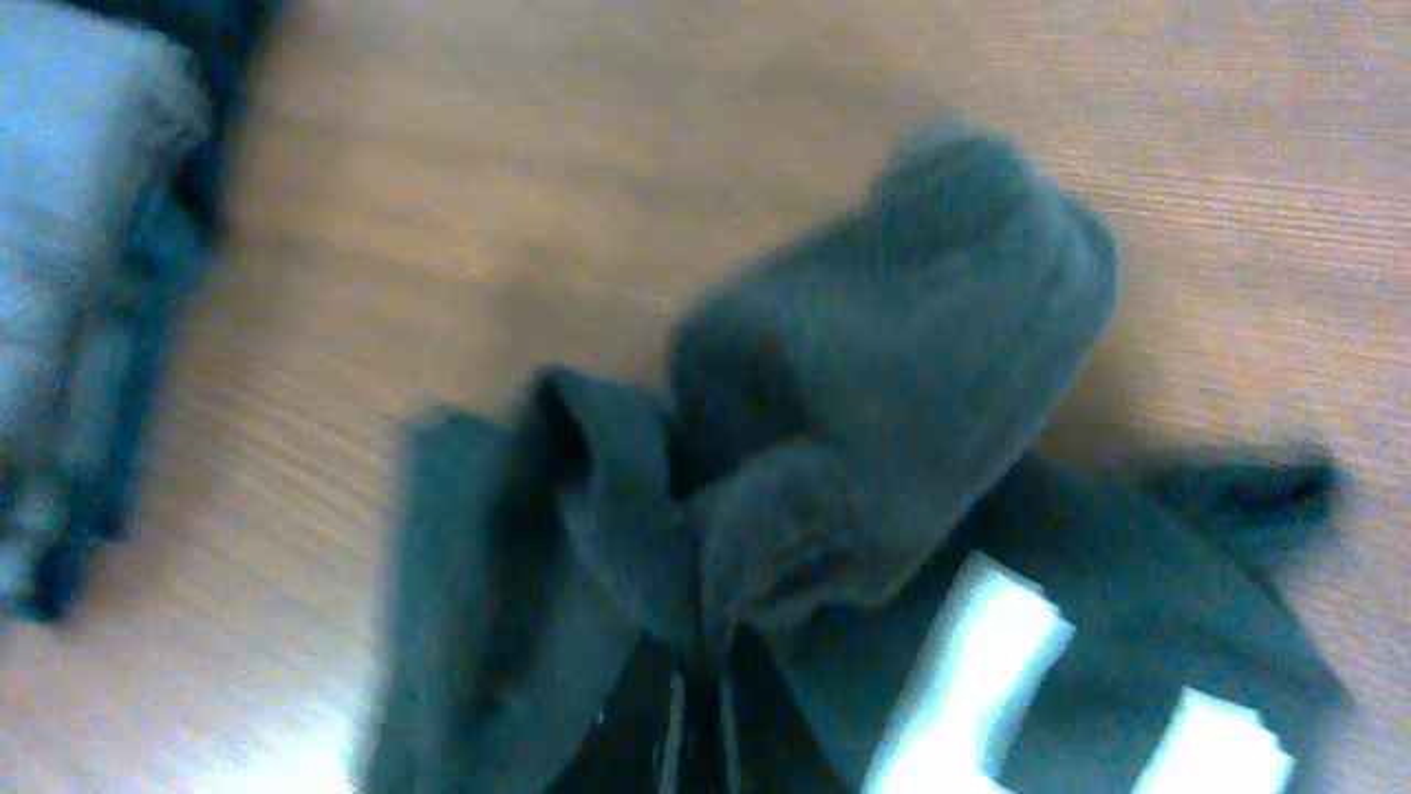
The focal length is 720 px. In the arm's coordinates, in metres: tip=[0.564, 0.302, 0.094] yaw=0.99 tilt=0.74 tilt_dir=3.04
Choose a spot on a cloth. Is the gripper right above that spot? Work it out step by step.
Cloth: pixel (733, 506)
Going straight down, the gripper lands at: (841, 610)
Error right in the picture ~ -0.020 m
Error up in the picture ~ 0.024 m
Picture right, in the arm's axes = (cos(yaw), sin(yaw)) = (cos(0.99), sin(0.99)) = (0.549, 0.836)
Picture up, in the arm's axes = (-sin(yaw), cos(yaw)) = (-0.836, 0.549)
Move = error right * picture right + error up * picture up = -0.020 * (0.549, 0.836) + 0.024 * (-0.836, 0.549) = (-0.031, -0.004) m
New position = tip + move = (0.564, 0.302) + (-0.031, -0.004) = (0.533, 0.298) m
Distance to move = sqrt((-0.031)**2 + (-0.004)**2) = 0.031 m
Lined up (within 0.02 m)? 0.031 >= 0.02, so no
